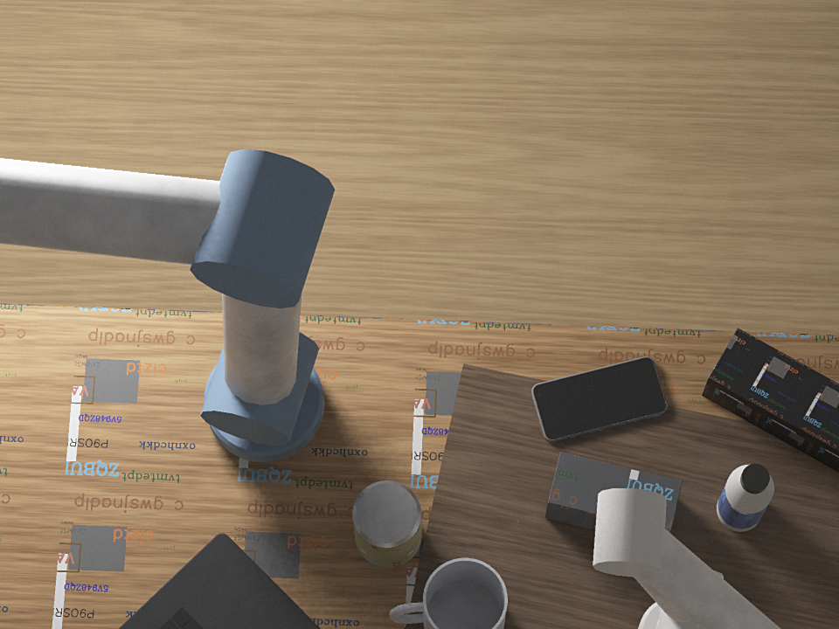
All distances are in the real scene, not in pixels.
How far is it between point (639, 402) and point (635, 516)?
1.866 feet

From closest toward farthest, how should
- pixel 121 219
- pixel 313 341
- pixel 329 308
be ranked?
pixel 121 219, pixel 313 341, pixel 329 308

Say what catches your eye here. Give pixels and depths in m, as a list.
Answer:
- bottle (745,497): 2.705 m
- can (387,523): 2.709 m

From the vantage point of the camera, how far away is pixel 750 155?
3.696m

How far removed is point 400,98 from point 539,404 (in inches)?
38.62

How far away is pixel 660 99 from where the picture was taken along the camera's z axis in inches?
146.58

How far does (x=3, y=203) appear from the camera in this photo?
90.15 inches

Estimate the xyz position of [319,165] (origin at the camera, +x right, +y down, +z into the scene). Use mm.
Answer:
(-146, -217, 3692)

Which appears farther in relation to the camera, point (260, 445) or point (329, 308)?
point (329, 308)

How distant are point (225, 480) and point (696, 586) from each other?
709mm

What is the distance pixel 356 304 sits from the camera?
11.899 feet

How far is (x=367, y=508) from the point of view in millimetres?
2714

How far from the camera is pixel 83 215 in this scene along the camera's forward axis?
2.272 meters

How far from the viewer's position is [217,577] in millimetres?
2791

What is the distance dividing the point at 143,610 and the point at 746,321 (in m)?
1.179

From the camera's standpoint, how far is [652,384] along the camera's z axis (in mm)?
2860

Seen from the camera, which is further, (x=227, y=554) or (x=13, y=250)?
(x=13, y=250)

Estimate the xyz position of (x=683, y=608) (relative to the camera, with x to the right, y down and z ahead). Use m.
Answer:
(0.242, 0.270, 2.324)
